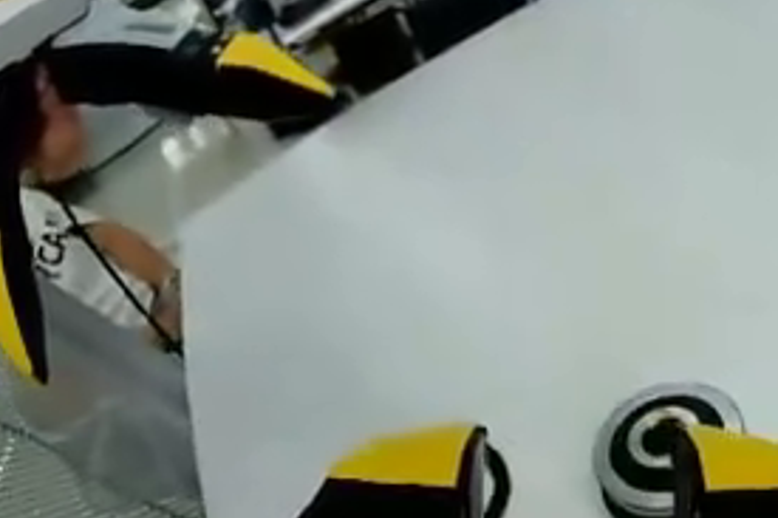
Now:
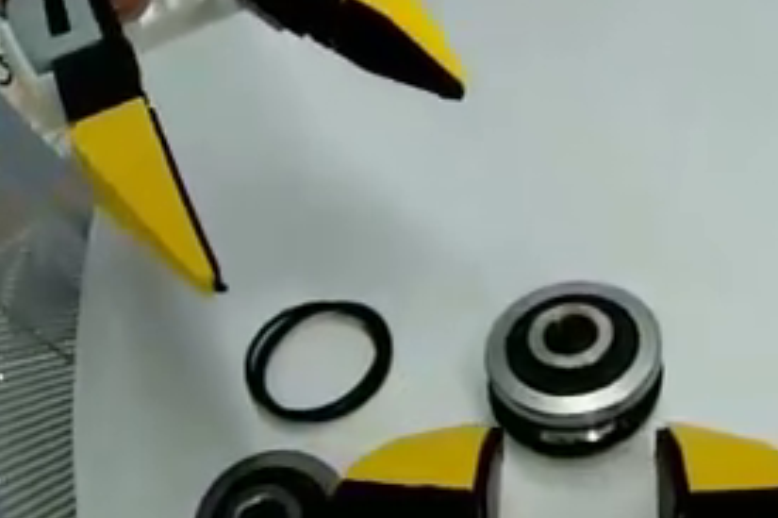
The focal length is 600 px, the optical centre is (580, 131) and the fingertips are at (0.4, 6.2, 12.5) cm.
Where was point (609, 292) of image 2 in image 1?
[692, 389]
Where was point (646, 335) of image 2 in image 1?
[728, 420]
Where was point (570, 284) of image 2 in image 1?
[656, 388]
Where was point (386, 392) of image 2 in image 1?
[510, 512]
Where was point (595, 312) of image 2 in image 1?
[681, 411]
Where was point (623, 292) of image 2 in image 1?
[704, 386]
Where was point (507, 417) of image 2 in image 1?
[622, 514]
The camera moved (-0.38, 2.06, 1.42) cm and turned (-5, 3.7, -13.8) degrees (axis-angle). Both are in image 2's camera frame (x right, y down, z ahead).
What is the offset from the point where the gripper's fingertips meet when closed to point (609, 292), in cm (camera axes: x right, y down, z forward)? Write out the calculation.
In image 1: (692, 389)
Lens distortion: too large to triangulate
Depth by eye: about 14.8 cm
Right of the camera = (x - centre x) * depth / focal length = (609 - 580) * 14.8 / 600 = 0.7 cm
Down from the camera = (y - centre y) * depth / focal length = (292 - 131) * 14.8 / 600 = 4.0 cm
From the fingertips = (right, down, depth) - fingertips = (0.7, 4.0, 14.8) - (0.4, 6.2, 12.5) = (0.3, -2.2, 2.3) cm
Is that point where the fingertips would close? no
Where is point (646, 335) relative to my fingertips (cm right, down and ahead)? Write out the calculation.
In image 1: (728, 420)
Lens distortion: too large to triangulate
Depth by eye: about 13.6 cm
Right of the camera: about 1.6 cm
Down from the camera: about 4.8 cm
From the fingertips = (right, down, depth) - fingertips = (1.6, 4.8, 13.6) - (0.4, 6.2, 12.5) = (1.2, -1.4, 1.1) cm
Is that point where the fingertips would close? maybe
